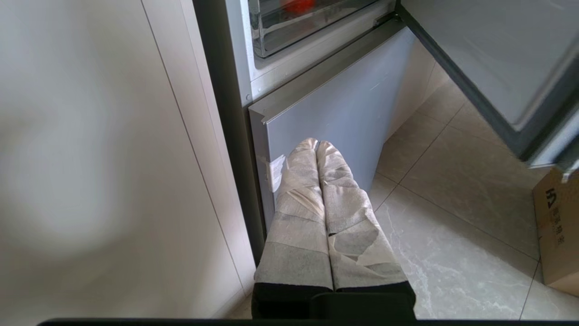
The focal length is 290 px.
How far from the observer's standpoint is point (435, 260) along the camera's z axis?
1.197 meters

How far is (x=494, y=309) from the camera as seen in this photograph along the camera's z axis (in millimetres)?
1066

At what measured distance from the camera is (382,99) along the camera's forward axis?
0.909 meters

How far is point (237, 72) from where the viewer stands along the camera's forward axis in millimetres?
494

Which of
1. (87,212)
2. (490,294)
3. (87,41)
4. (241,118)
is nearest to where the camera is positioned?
(87,41)

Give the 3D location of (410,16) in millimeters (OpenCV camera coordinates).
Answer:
(323, -398, 782)

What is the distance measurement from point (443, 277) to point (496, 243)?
0.310 metres

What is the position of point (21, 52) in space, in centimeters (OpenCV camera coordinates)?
(-26.3, -11.2, 28.8)

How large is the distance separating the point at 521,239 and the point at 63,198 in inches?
62.07

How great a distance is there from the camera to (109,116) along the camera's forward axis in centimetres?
38.4

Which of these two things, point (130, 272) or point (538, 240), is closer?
point (130, 272)

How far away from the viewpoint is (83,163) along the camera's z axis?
39.1cm

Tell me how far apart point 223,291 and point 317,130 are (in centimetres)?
60.9

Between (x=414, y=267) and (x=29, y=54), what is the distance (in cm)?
127.9

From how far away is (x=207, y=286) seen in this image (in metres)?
0.838

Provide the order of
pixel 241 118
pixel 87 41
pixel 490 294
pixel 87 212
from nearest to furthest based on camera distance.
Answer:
pixel 87 41 < pixel 87 212 < pixel 241 118 < pixel 490 294

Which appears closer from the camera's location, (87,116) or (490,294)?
(87,116)

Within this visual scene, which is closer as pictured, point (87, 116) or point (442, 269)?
point (87, 116)

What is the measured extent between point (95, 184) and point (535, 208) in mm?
1682

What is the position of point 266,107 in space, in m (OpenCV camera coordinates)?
(-0.043, -0.109, 0.546)

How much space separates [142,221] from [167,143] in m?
0.156

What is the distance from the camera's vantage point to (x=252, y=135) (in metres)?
0.600

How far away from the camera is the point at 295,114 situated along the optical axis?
570mm
